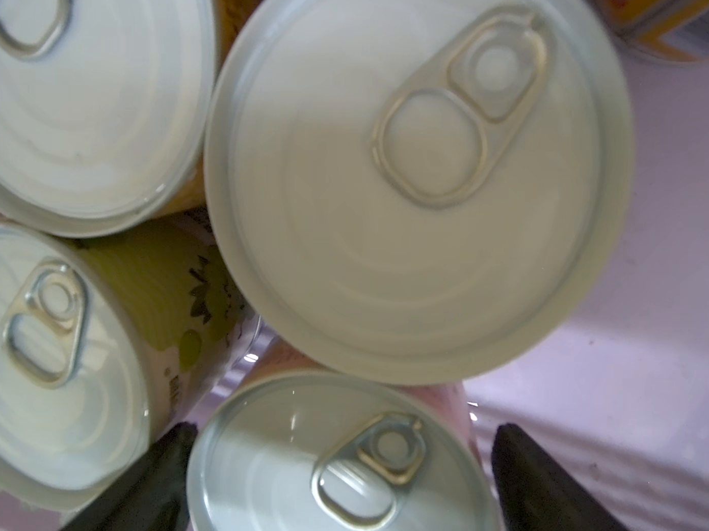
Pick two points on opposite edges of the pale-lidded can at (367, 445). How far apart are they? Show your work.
Real size ≈ 6.8 cm
Edge pixels: (194, 445), (473, 445)
Size in the image = 473 − 194 = 279 px
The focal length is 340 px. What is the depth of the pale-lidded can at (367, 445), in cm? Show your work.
Depth = focal length × real size ÷ size in the image = 340 × 6.8 ÷ 279 = 8.3 cm
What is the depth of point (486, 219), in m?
0.064
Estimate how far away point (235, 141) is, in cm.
7.0
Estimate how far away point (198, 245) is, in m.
0.109
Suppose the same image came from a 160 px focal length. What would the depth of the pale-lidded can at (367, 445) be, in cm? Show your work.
Depth = focal length × real size ÷ size in the image = 160 × 6.8 ÷ 279 = 3.9 cm
